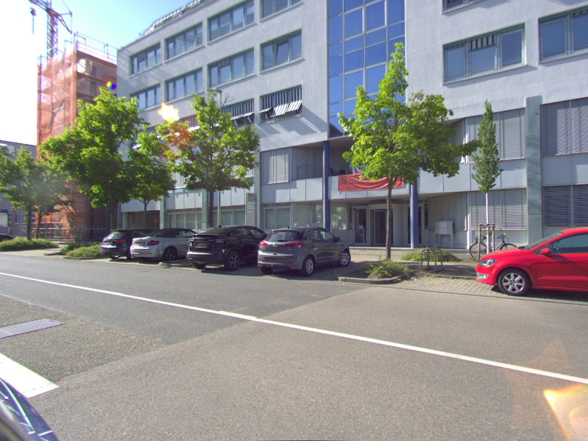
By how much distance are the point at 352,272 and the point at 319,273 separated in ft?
3.62

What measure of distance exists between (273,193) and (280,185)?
0.71 m

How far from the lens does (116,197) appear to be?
63.6 feet

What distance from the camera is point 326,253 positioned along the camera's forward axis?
38.7 ft

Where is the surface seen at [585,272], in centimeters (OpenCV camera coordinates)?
(568, 99, 694)

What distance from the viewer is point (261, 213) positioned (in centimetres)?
2518

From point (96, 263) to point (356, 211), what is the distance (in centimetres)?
1608

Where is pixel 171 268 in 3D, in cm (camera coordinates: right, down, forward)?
(-453, 173, 1371)

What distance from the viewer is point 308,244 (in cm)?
1086

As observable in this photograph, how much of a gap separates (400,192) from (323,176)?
606 cm

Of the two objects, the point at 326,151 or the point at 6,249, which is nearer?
the point at 326,151

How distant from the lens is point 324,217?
2205 centimetres

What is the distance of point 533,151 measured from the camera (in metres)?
15.7

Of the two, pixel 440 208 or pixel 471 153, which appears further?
pixel 440 208

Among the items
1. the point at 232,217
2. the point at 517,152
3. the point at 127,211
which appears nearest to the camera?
the point at 517,152

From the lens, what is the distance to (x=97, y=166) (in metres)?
19.4

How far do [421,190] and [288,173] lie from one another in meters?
8.69

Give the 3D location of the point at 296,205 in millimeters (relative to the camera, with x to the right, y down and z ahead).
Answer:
(157, -958, 24135)

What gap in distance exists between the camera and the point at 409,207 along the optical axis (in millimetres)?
21997

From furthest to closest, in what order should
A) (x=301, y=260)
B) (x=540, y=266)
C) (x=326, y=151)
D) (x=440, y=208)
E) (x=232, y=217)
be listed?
(x=232, y=217) → (x=326, y=151) → (x=440, y=208) → (x=301, y=260) → (x=540, y=266)

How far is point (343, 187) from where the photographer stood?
840 inches

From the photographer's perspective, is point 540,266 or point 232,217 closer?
point 540,266

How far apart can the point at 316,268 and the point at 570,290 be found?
659 centimetres
